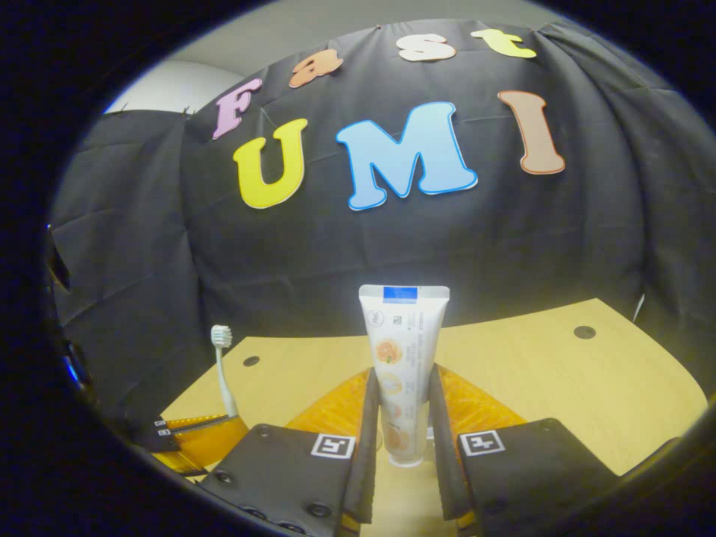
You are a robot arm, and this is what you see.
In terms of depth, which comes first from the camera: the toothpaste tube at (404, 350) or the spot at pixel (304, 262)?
toothpaste tube at (404, 350)
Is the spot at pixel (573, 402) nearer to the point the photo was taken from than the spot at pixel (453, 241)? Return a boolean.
true
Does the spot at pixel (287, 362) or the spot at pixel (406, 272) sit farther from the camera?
spot at pixel (406, 272)
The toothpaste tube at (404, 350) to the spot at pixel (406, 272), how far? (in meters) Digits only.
0.56
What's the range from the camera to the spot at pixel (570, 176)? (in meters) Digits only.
0.42
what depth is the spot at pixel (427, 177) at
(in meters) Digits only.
0.57
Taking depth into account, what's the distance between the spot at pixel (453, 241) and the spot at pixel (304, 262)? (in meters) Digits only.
0.44
